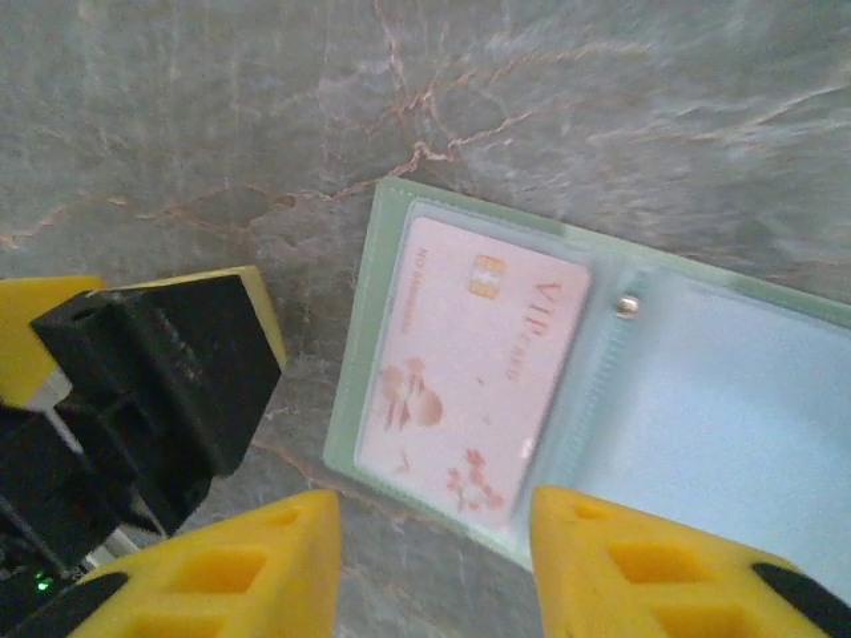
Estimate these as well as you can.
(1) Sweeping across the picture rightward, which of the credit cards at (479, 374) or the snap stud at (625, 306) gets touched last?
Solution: the snap stud
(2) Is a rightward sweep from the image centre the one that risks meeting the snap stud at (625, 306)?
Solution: yes
